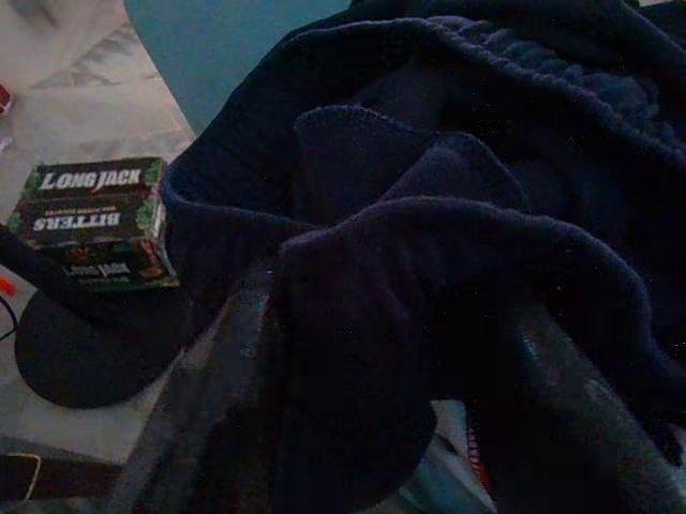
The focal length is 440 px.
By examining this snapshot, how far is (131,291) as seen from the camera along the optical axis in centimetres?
77.5

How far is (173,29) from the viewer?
24.3 cm

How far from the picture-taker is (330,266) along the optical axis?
68 millimetres

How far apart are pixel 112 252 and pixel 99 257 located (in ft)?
0.090

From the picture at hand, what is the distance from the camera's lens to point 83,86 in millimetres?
1050

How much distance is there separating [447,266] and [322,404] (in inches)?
1.33

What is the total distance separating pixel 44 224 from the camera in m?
0.683

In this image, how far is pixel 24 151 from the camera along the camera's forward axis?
0.952 m

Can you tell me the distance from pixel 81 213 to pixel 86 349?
0.228 metres

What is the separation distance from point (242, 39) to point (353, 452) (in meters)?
0.248

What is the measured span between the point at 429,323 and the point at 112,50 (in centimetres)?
133.0

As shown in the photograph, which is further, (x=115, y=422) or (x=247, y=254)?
(x=115, y=422)

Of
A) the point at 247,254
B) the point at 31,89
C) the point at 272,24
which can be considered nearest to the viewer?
the point at 247,254

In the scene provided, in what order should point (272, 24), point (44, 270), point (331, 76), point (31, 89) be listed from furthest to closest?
point (31, 89) > point (44, 270) > point (272, 24) > point (331, 76)

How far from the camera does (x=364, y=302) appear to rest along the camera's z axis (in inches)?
2.73

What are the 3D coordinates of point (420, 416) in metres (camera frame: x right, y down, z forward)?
(0.014, 0.030, 0.084)

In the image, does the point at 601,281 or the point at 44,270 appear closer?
the point at 601,281

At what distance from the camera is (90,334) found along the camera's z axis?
0.737 metres

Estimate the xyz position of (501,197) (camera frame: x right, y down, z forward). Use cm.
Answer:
(2.8, -1.1, 7.9)

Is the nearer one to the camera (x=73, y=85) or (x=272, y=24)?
(x=272, y=24)

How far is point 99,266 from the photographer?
710mm

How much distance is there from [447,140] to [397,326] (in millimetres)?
37

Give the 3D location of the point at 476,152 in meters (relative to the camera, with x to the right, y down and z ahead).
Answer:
(0.023, -0.019, 0.080)
